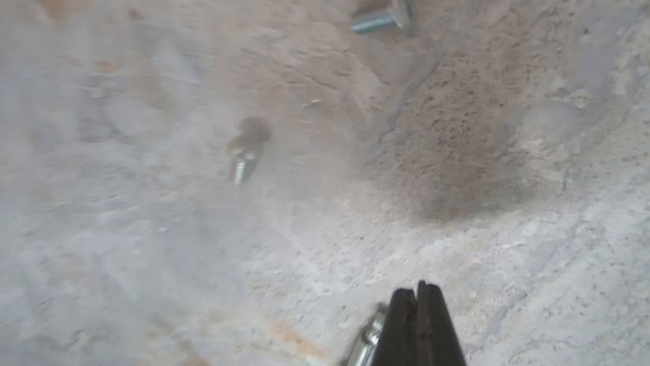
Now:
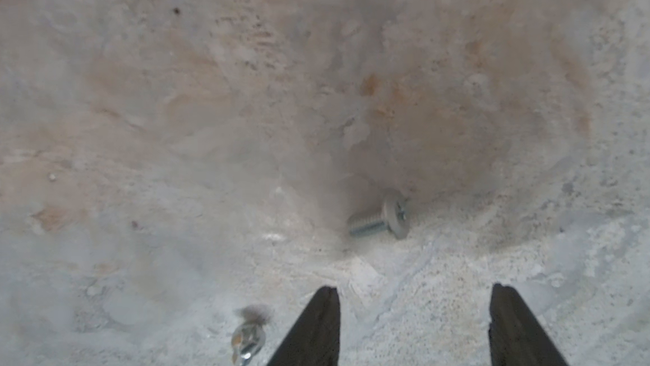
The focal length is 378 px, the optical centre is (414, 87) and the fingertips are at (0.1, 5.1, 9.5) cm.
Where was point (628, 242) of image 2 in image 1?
out of view
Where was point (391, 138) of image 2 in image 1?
out of view
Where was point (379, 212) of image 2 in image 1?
[387, 6]
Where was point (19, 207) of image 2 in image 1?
out of view
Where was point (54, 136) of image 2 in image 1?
out of view
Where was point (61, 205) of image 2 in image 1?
out of view
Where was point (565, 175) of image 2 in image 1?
out of view
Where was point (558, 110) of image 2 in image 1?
out of view
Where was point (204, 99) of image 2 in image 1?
out of view
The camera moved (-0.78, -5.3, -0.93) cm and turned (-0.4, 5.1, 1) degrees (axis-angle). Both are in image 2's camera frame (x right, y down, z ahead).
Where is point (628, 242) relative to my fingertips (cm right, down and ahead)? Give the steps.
In image 1: out of view, so can't triangulate
Estimated depth ≈ 11.1 cm
Right of the camera ≈ 6.3 cm
Down from the camera ≈ 4.2 cm
Offset = (right, down, depth) - fingertips = (6.3, 4.2, 11.1) - (0.1, 5.1, 9.5) = (6.2, -0.9, 1.6) cm
Between the fingers? no
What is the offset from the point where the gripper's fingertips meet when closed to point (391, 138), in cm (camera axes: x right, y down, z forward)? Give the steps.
In image 1: out of view, so can't triangulate
Estimated depth ≈ 9.8 cm
Right of the camera = (x - centre x) * depth / focal length = (391 - 414) * 9.8 / 378 = -0.6 cm
Down from the camera = (y - centre y) * depth / focal length = (138 - 87) * 9.8 / 378 = 1.3 cm
Offset = (right, down, depth) - fingertips = (-0.6, 1.3, 9.8) - (0.1, 5.1, 9.5) = (-0.7, -3.8, 0.3) cm
Between the fingers? no
